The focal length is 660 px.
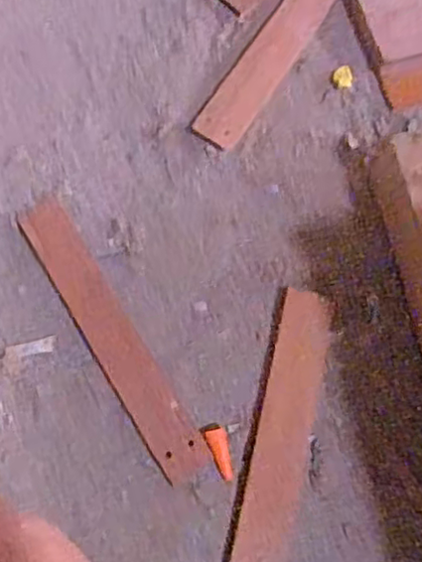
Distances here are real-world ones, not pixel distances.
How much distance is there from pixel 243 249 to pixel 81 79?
8.48 inches

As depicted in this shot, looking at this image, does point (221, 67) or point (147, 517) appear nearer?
point (147, 517)

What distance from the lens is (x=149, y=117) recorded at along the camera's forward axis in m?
0.549

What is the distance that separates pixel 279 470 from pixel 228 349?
0.095 m

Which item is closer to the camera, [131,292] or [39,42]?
[131,292]

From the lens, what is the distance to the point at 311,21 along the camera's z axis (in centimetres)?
58.1

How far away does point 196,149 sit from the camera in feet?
1.748

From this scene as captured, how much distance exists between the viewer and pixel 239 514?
44.3cm

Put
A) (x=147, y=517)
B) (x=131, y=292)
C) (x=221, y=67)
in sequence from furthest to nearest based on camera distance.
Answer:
(x=221, y=67)
(x=131, y=292)
(x=147, y=517)

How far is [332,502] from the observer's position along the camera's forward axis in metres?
0.459

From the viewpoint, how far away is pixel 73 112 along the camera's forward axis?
1.826 feet

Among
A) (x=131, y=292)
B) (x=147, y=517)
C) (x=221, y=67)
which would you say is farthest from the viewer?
(x=221, y=67)

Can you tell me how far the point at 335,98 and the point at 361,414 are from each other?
0.859ft

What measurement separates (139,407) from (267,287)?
13.3 centimetres

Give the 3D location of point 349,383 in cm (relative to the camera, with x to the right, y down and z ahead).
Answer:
(10.0, 7.6, 48.7)

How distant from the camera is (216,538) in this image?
439 millimetres

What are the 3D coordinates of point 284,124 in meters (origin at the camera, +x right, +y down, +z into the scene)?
(0.059, -0.128, 0.548)

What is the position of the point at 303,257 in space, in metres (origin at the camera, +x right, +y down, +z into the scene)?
(0.070, -0.018, 0.515)

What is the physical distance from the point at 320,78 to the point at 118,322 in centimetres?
26.6

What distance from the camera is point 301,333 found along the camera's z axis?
0.498 m

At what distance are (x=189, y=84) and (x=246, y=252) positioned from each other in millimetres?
156

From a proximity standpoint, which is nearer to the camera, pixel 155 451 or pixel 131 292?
pixel 155 451

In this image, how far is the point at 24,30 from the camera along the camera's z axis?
0.597m
